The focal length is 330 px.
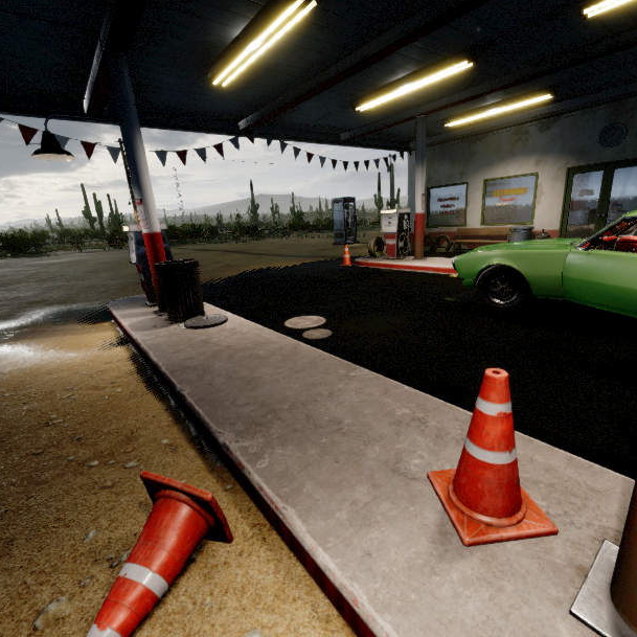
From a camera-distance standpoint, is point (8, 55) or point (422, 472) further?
point (8, 55)

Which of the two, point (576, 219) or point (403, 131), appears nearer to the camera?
point (576, 219)

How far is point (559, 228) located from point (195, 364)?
37.8 feet

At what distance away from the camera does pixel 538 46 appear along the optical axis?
604cm

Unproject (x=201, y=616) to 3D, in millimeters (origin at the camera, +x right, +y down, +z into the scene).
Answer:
(-491, 1247, 1399)

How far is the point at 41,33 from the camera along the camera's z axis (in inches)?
183

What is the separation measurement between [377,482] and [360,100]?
28.6 feet

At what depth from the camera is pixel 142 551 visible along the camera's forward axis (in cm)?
145

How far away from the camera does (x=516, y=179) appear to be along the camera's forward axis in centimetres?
1099

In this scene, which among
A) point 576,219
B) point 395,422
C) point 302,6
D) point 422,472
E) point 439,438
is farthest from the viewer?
point 576,219

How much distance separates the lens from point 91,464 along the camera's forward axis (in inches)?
93.8

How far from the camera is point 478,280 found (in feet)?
17.2

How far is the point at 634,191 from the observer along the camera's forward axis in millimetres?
8893

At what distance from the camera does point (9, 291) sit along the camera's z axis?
1006 cm

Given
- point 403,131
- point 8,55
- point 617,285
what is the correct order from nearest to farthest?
point 617,285, point 8,55, point 403,131

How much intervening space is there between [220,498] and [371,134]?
12464 millimetres

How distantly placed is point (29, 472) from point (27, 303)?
25.4 ft

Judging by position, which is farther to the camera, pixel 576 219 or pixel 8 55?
pixel 576 219

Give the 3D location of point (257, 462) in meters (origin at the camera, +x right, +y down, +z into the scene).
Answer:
(-0.37, 0.88, 2.03)

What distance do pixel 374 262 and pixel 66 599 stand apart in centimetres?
1006

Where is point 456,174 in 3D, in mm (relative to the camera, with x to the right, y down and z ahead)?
(5137, -5375, 12457)

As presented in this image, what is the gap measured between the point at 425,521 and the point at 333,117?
10262mm

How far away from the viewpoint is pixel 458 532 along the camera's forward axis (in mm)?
1476
